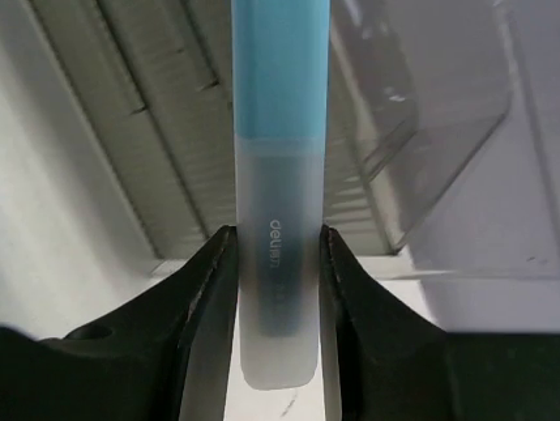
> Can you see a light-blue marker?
Yes.
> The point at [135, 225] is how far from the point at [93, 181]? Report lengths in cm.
3.5
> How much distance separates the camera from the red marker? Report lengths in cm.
Not in frame.
